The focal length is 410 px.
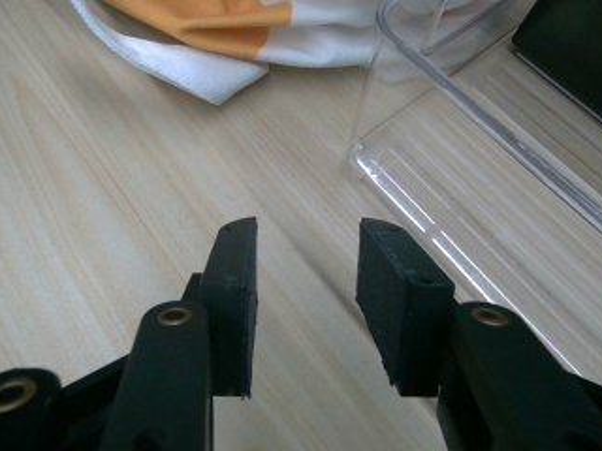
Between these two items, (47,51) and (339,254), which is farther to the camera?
(47,51)

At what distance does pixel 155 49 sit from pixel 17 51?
0.09 metres

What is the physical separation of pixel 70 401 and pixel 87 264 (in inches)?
4.49

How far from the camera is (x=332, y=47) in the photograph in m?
0.17

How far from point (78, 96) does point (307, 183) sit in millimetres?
118

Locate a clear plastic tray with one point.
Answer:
(478, 160)

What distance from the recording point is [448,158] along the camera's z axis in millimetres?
181

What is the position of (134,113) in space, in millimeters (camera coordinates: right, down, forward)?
(-78, -52, 186)

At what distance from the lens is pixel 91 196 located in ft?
0.56

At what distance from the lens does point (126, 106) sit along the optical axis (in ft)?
0.61

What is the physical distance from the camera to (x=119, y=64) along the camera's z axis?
0.20 m

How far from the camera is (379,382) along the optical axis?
14.9 centimetres

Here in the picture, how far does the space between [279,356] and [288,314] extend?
16 mm

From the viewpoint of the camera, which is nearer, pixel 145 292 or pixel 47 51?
pixel 145 292

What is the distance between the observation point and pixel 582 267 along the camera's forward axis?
16.6cm

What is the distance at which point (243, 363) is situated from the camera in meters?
0.08

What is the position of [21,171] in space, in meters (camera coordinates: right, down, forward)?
(-0.125, -0.024, 0.174)

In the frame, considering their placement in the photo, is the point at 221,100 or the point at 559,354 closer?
the point at 559,354
